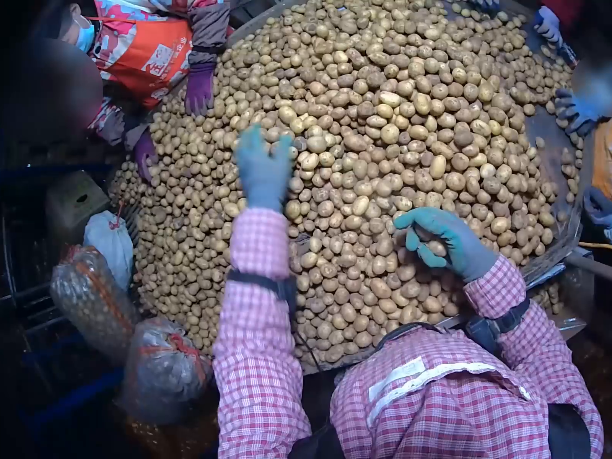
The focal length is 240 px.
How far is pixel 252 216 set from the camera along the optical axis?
13.43 inches

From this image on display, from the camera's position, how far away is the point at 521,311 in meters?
0.227

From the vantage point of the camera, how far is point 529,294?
430 mm

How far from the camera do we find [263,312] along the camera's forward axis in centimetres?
30.8

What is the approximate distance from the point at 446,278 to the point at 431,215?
0.187 m

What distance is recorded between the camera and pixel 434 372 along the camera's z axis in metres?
0.155

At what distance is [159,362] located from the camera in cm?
49.5

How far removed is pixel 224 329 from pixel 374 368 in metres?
0.205

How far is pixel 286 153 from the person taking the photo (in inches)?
15.42

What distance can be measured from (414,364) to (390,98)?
435mm

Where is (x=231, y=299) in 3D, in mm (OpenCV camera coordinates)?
(-107, 97, 312)

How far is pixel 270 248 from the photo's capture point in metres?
0.338

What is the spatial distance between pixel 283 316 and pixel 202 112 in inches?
22.80

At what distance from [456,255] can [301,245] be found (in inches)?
13.54

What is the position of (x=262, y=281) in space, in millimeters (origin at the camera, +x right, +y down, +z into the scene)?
(-62, 72, 325)

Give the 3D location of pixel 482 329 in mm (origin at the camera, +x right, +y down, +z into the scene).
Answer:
(263, 151, 259)

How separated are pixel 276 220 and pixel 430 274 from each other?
1.012ft

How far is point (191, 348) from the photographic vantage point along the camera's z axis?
583 millimetres
